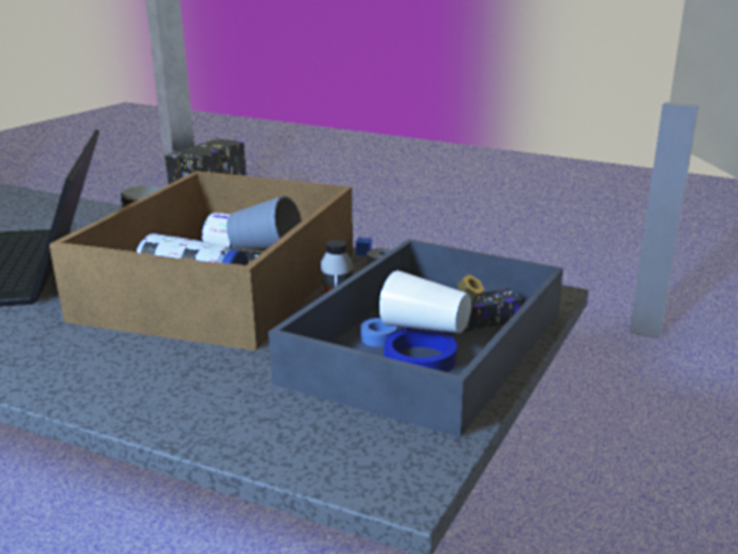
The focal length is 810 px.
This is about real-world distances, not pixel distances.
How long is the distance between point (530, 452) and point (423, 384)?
158.0 centimetres

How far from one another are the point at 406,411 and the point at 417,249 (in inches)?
16.18

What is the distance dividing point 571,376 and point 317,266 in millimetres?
1731

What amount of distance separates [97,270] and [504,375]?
1.896 feet

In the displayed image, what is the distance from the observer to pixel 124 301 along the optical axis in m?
1.154

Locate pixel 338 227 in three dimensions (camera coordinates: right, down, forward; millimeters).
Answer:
(-50, -84, 1377)

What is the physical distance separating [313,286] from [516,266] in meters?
0.324

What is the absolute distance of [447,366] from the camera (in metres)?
1.041

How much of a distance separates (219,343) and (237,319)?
52 mm

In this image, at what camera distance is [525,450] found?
2.386m

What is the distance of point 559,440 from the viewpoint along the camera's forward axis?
243.4cm

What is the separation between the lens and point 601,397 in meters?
2.659

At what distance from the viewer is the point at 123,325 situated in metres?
1.172

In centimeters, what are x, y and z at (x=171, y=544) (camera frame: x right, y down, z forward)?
(-49.6, 67.4, 204.9)

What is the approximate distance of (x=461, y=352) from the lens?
109.7 cm

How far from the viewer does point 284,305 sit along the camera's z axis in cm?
119.2

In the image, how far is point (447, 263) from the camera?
4.182 feet

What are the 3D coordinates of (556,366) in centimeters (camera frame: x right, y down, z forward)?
(67.9, 32.3, 286.6)
